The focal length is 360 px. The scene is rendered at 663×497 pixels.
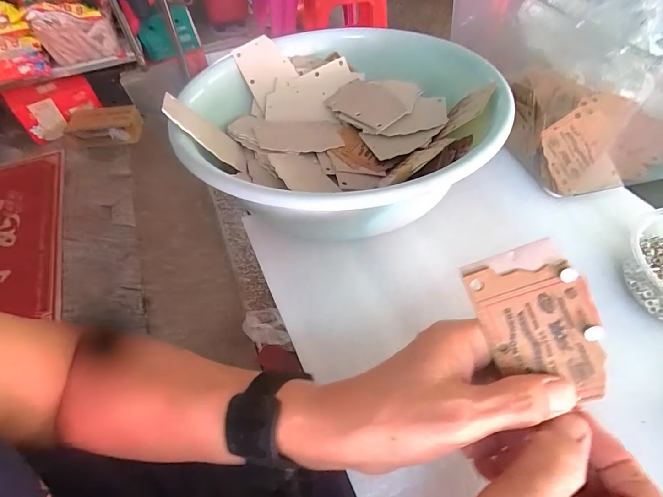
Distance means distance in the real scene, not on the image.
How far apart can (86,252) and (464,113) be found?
1.425m

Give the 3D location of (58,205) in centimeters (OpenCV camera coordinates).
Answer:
(-109.0, -17.1, 143.6)

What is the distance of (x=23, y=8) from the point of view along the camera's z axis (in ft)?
4.576

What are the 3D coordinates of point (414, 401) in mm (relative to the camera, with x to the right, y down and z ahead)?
(40, 74, 173)

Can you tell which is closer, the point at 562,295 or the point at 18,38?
the point at 562,295

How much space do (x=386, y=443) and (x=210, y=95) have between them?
0.356 m

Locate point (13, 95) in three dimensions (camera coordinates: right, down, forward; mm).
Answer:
(-1471, -707, 1666)

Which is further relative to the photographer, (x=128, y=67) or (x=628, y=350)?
(x=128, y=67)

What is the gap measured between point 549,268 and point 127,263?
4.613 ft

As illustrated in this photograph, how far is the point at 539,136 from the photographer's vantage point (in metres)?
0.358

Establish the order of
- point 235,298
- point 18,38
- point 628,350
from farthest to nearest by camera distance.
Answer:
1. point 18,38
2. point 235,298
3. point 628,350

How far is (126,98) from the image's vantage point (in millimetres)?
1905

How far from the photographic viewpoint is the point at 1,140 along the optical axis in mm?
1856

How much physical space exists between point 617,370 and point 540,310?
0.450ft

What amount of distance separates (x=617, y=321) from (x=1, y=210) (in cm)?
201.2

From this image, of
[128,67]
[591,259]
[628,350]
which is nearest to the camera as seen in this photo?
[628,350]

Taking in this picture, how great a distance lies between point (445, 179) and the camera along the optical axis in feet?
0.825

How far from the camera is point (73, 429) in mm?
232

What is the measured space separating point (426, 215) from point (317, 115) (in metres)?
0.174

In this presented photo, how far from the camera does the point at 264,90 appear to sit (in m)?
0.414

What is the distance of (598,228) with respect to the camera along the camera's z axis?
0.340m

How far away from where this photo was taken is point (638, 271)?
29.3 cm

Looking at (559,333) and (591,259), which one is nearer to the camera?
(559,333)
